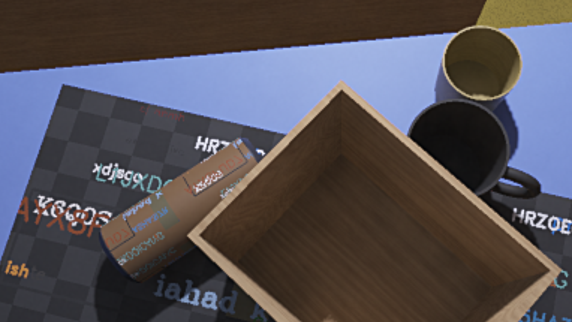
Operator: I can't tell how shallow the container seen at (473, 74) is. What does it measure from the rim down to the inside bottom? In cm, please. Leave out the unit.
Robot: 5.1
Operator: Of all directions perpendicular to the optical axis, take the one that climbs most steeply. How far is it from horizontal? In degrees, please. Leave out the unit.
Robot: 18
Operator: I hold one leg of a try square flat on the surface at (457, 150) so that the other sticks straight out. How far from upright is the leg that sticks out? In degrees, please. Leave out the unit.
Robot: 1
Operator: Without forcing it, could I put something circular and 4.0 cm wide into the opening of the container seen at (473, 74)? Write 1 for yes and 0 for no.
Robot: 1
